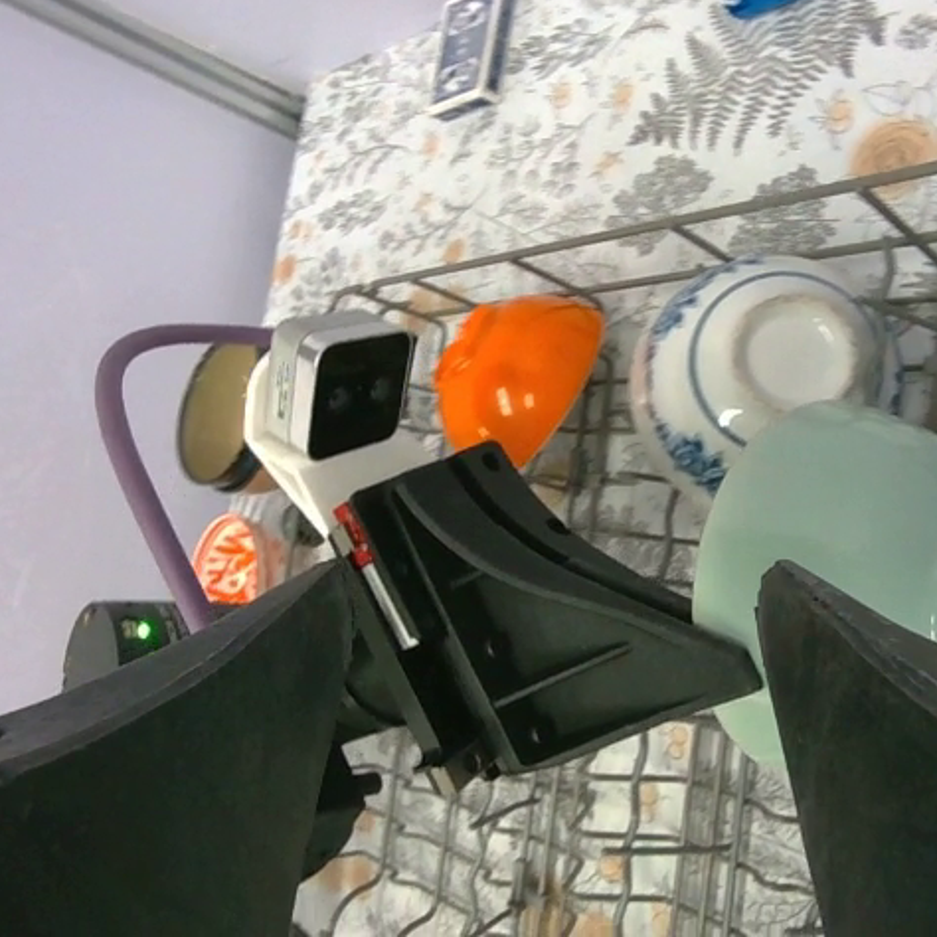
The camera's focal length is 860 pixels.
In the picture, is moving to the teal bowl at pixel (854, 497) from the centre a move away from or towards the left edge? away from
Which way does the blue-and-white bowl at pixel (762, 344) travel if it's shoved inward, toward the photo's middle, right or left? left
